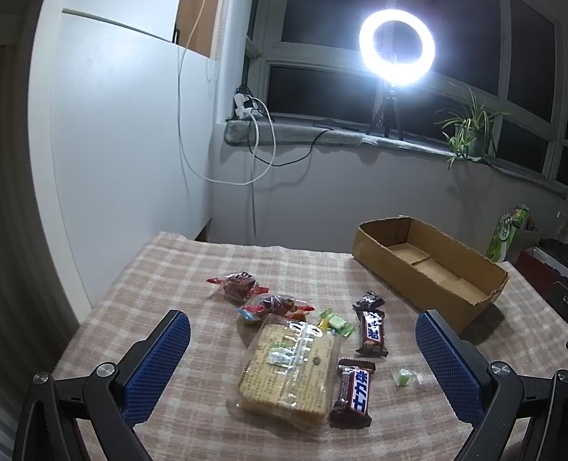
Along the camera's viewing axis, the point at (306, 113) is 1468 millimeters out.
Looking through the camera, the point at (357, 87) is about 1372 millimeters away.
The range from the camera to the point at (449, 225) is 859 millimeters.
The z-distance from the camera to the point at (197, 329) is 298 millimeters.
